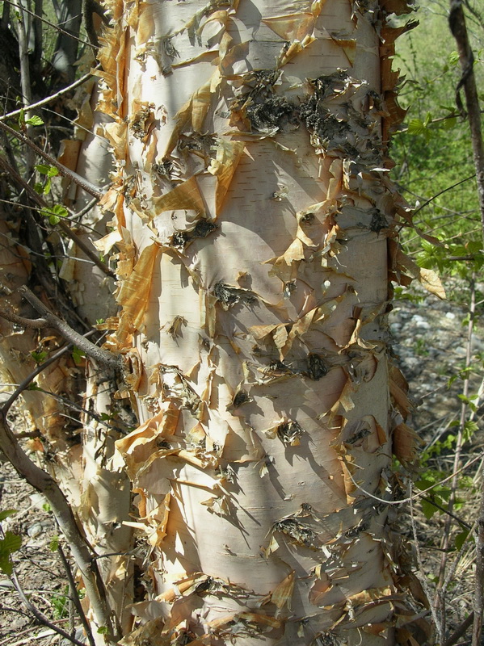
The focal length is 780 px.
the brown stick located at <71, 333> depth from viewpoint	87.1 cm
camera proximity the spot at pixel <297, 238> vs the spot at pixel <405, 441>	The spot at pixel <297, 238>
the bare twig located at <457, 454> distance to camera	109.5 cm
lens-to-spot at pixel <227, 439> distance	71.1 cm
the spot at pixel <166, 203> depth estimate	69.0 cm
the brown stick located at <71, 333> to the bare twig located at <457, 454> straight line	56.9 cm
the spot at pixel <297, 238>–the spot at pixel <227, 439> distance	19.3 cm
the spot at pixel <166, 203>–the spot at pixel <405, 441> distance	34.6 cm
